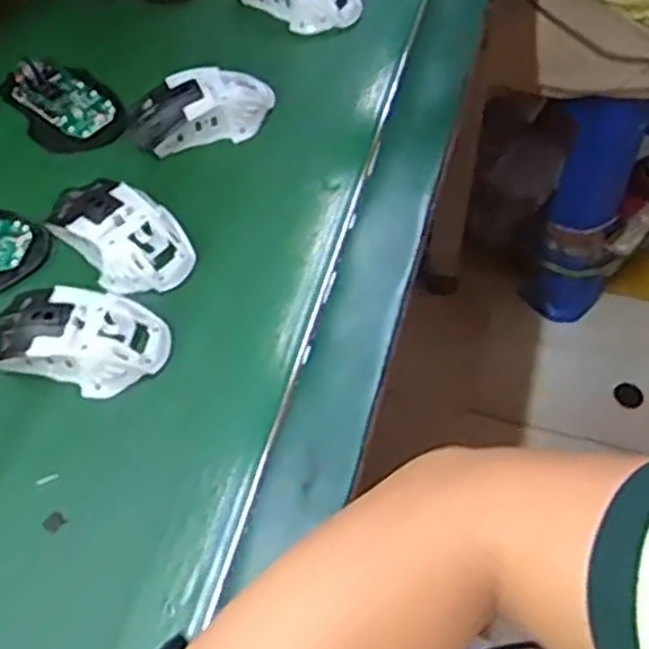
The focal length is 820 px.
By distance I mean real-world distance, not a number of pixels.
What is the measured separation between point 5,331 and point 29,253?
0.07 metres

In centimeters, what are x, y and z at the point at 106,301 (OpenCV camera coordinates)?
(-13.9, -1.5, 52.2)

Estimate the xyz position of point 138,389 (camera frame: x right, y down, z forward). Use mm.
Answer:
(-116, 41, 512)

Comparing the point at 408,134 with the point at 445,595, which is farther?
the point at 408,134

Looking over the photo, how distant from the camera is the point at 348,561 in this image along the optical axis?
14.68 inches

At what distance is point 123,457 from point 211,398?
62 mm

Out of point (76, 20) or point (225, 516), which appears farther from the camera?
point (76, 20)

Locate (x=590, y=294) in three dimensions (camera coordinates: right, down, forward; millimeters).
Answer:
(434, -50, 1335)

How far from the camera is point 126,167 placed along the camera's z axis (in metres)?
0.61

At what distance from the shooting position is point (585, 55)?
974 mm

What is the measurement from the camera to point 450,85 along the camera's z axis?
2.169 ft

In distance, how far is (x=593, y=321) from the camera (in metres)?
1.34

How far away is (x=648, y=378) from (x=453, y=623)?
1.06m

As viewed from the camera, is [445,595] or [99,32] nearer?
[445,595]

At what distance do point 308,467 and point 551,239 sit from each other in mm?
913

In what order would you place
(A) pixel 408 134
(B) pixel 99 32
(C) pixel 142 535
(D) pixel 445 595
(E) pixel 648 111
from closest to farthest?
(D) pixel 445 595 < (C) pixel 142 535 < (A) pixel 408 134 < (B) pixel 99 32 < (E) pixel 648 111

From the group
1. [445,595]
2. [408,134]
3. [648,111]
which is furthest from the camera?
[648,111]

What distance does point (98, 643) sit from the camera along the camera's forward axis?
0.43 m

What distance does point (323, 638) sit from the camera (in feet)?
1.17

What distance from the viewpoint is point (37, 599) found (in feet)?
1.47

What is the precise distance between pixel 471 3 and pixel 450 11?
29mm

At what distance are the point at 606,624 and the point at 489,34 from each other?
2.913 ft

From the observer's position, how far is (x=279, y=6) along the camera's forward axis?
696 millimetres
